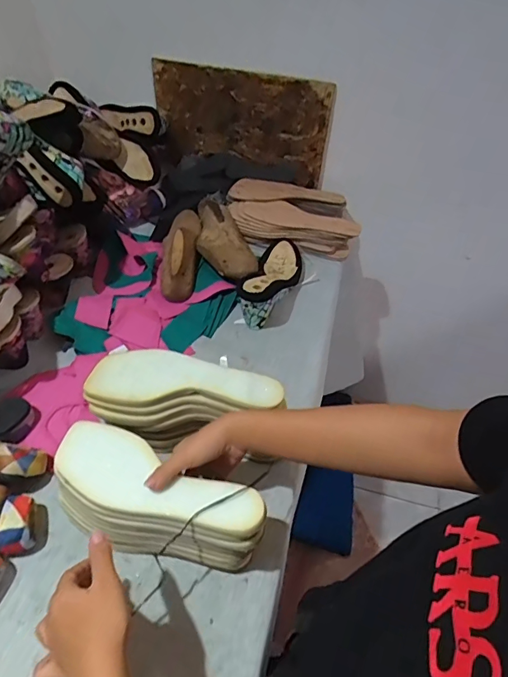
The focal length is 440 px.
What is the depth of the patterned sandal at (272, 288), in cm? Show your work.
Opposite edges: (297, 247), (242, 315)
Real size: about 15.8 cm
Apparent size = sqrt((297 - 242)^2 + (315 - 247)^2) = 87 px
Distance from the camera = focal length * real size / apparent size = 440 * 15.8 / 87 = 79.9 cm
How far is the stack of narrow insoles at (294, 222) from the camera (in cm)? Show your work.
Opposite edges: (227, 204), (360, 231)
Real size: about 28.5 cm
Apparent size = sqrt((360 - 227)^2 + (231 - 204)^2) = 136 px
Distance from the camera = focal length * real size / apparent size = 440 * 28.5 / 136 = 92.2 cm
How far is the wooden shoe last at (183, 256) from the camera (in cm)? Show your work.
Opposite edges: (185, 210), (175, 302)
Real size: about 17.6 cm
Apparent size = sqrt((185 - 175)^2 + (302 - 210)^2) = 93 px
Distance from the camera = focal length * real size / apparent size = 440 * 17.6 / 93 = 83.3 cm
